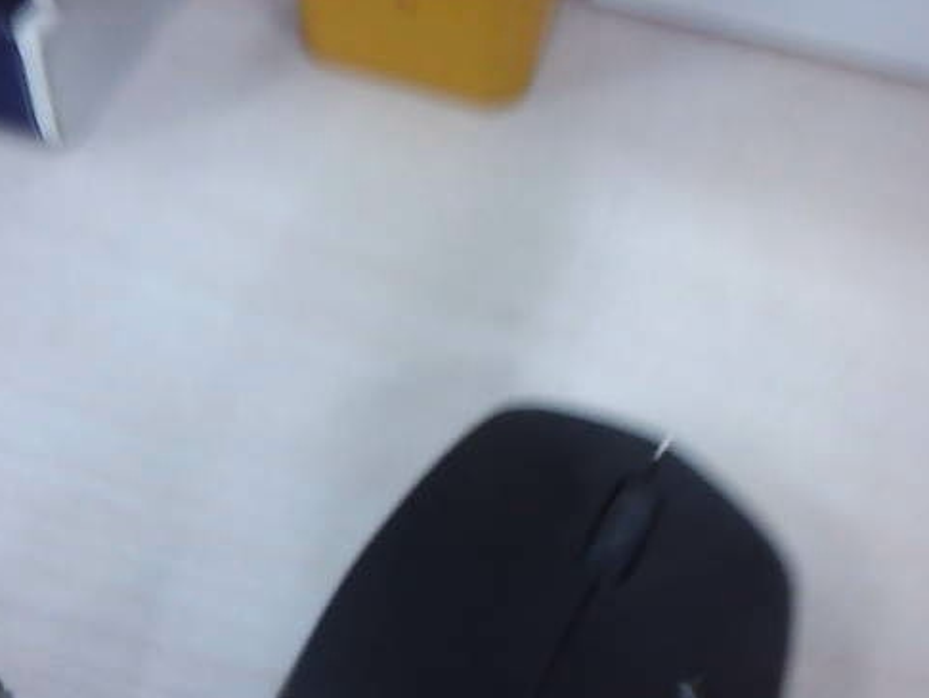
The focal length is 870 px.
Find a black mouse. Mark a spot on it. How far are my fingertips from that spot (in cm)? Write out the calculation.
Where the fingertips would meet: pixel (346, 682), depth ≈ 9.6 cm
Black mouse: pixel (503, 651), depth ≈ 11.6 cm
Ahead = object depth - fingertip depth = 11.6 - 9.6 = 2.0 cm
Right of the fingertips ≈ 1.9 cm
Down from the fingertips ≈ 0.4 cm
Total distance = sqrt(ahead^2 + right^2 + down^2) = sqrt(2.0^2 + 1.9^2 + 0.4^2) = 2.8 cm
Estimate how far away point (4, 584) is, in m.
0.146
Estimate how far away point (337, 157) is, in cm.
19.7
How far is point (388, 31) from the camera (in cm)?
19.7
